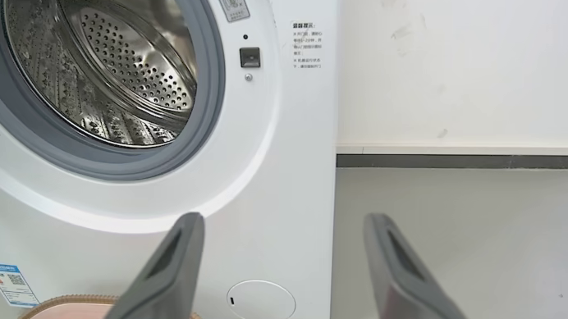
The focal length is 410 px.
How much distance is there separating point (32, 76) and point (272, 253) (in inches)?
17.32

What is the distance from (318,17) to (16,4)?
1.435 feet

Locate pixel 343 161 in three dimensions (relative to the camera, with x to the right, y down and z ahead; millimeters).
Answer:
(168, 7, 1177)

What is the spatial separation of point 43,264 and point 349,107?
79.6 cm

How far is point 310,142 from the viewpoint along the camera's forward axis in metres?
0.489

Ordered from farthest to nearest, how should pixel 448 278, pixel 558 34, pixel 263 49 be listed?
pixel 558 34, pixel 448 278, pixel 263 49

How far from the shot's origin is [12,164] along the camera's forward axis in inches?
22.72

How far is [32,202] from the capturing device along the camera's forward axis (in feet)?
1.940

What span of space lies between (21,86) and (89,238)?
0.239 metres

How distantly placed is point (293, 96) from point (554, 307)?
65.1 centimetres

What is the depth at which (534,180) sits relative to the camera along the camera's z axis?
108.3 cm

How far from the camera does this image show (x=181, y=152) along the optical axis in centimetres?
53.5

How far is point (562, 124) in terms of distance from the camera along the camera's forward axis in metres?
1.068

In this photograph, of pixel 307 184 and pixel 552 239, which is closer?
pixel 307 184

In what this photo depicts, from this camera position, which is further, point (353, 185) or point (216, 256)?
point (353, 185)

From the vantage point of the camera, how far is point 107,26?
0.849m

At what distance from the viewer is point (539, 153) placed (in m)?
1.096

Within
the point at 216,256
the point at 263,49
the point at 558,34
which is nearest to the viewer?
the point at 263,49

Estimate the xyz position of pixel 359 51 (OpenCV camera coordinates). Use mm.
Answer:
(182, -266, 1034)

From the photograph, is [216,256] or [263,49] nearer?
[263,49]

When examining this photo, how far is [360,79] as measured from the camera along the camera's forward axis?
1.064 metres

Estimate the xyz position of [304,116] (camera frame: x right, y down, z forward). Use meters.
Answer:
(0.022, -0.050, 0.472)

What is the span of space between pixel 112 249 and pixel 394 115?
78.1 centimetres
